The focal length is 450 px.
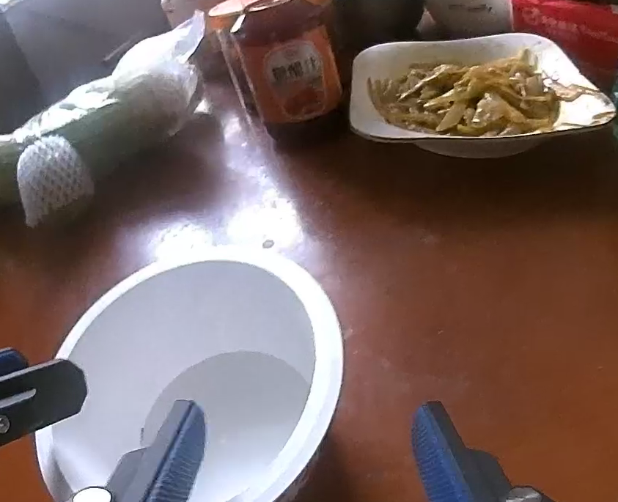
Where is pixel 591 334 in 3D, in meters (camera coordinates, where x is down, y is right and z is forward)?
(0.032, 0.115, 0.156)

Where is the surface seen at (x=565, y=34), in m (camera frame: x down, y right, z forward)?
(-0.169, 0.191, 0.274)

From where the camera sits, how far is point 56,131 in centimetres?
31.6

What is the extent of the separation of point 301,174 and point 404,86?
101mm

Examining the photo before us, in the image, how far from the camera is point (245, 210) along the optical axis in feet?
0.889

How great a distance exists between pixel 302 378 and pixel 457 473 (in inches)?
3.63

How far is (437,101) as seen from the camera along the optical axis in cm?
27.2

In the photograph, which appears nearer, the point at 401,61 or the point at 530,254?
the point at 530,254

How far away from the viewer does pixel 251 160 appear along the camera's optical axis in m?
0.312

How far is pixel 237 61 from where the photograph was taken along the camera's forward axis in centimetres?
34.2

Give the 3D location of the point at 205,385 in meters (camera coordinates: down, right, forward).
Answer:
(0.054, -0.043, 0.176)

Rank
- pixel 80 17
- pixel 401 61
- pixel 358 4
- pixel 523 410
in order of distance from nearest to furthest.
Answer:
pixel 523 410, pixel 401 61, pixel 358 4, pixel 80 17

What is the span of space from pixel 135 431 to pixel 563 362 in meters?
0.172

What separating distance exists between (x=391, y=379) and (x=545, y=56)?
0.877ft

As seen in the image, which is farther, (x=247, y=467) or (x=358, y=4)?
(x=358, y=4)

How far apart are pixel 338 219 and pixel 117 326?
13.0cm

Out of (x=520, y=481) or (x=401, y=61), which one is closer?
(x=520, y=481)

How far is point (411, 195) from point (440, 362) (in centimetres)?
10.6

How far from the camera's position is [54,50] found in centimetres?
113.9

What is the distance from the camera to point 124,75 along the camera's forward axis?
0.320 metres

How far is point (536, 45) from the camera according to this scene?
289 mm

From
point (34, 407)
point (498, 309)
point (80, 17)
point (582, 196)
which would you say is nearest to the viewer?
point (34, 407)

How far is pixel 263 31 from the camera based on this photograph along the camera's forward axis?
258mm
